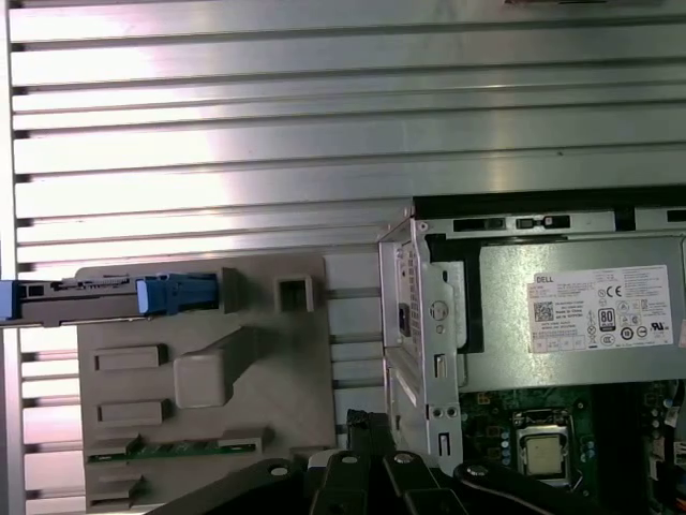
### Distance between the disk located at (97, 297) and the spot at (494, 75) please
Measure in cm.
37.1 cm

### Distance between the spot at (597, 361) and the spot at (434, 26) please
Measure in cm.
32.2 cm

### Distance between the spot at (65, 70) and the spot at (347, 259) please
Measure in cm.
30.7 cm

